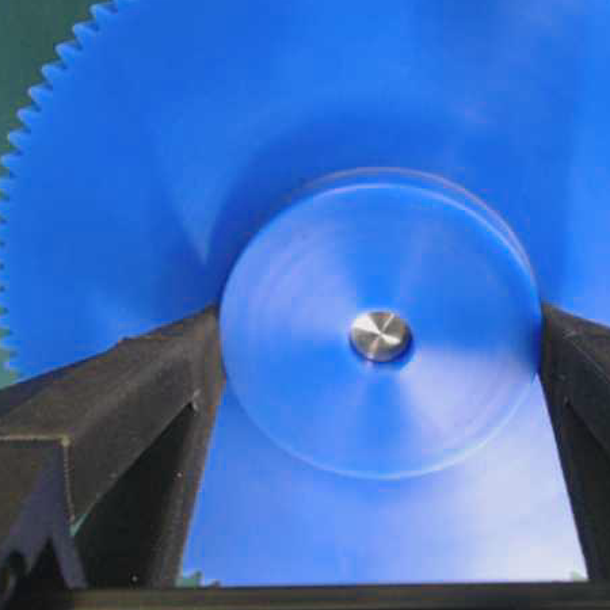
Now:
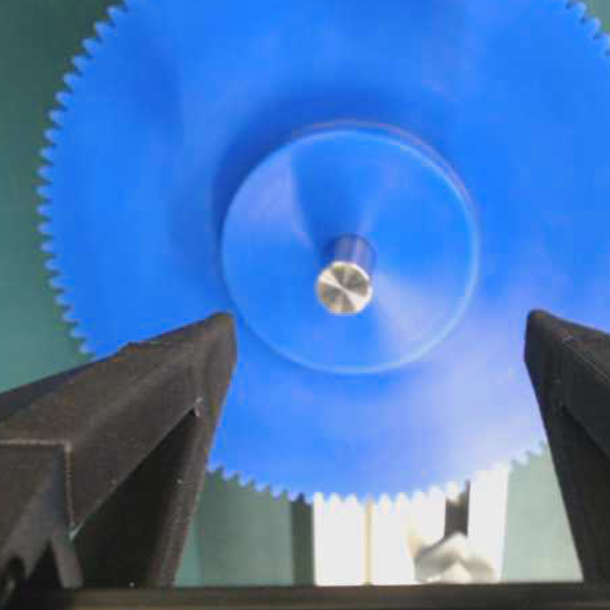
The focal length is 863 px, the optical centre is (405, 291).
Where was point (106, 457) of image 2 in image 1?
on the gripper
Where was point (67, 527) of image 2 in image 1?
on the gripper
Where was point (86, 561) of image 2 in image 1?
on the gripper
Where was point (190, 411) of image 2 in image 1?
on the gripper
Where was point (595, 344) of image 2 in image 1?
on the gripper
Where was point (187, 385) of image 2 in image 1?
on the gripper
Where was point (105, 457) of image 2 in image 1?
on the gripper
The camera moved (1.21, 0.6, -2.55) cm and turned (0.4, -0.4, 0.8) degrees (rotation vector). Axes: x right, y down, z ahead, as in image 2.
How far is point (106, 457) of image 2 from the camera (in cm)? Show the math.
Same point in image 1: it moves with the camera, so can't triangulate
Depth by eye ≈ 11.2 cm
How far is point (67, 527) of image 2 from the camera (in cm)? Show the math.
Same point in image 1: it moves with the camera, so can't triangulate
Depth by eye ≈ 10.3 cm
